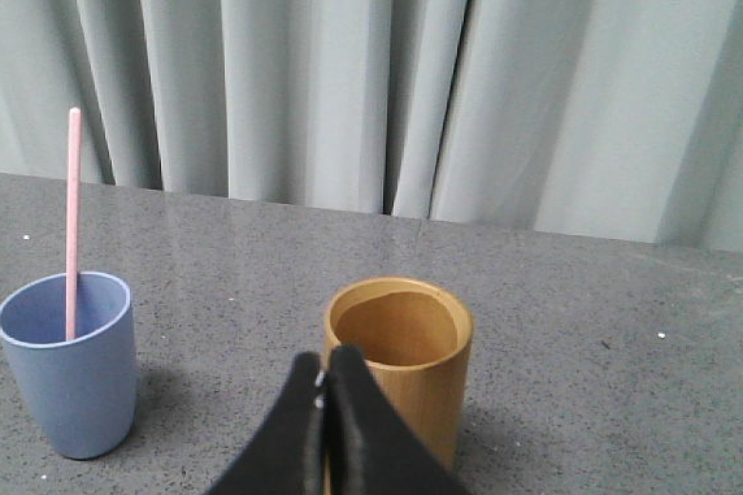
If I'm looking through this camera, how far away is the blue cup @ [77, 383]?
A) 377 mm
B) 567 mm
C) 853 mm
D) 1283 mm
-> A
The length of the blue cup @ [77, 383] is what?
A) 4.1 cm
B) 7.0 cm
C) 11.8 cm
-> C
